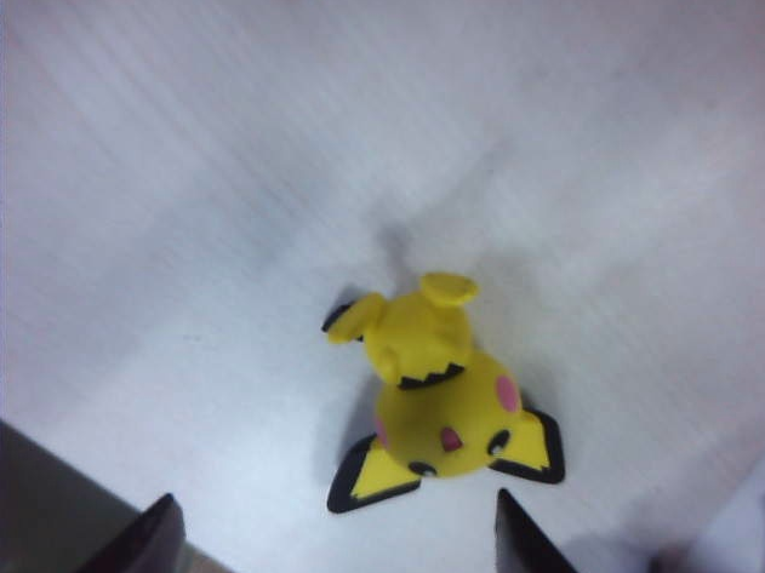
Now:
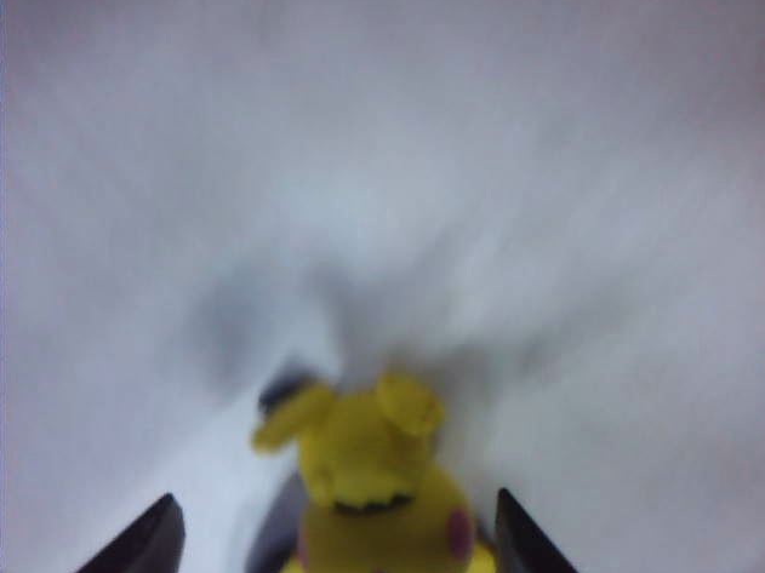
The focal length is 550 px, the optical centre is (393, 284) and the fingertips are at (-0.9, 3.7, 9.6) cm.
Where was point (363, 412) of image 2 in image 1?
[414, 305]
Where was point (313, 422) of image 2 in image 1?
[374, 319]
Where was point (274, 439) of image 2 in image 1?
[344, 335]
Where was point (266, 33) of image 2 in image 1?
out of view
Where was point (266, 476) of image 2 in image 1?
[343, 382]
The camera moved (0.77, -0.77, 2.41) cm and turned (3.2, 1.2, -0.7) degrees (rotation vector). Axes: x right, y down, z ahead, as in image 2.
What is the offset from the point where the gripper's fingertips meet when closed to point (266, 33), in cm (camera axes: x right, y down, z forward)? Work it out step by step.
Match in image 1: out of view, so can't triangulate
Depth ≈ 9.2 cm
Right of the camera = (x - centre x) × depth / focal length = (266 - 393) × 9.2 / 550 = -2.1 cm
Down from the camera = (y - centre y) × depth / focal length = (33 - 284) × 9.2 / 550 = -4.2 cm
Offset = (right, down, depth) - fingertips = (-2.1, -4.2, 9.2) - (-0.9, 3.7, 9.6) = (-1.2, -7.9, -0.4) cm
Is that point where the fingertips would close? no
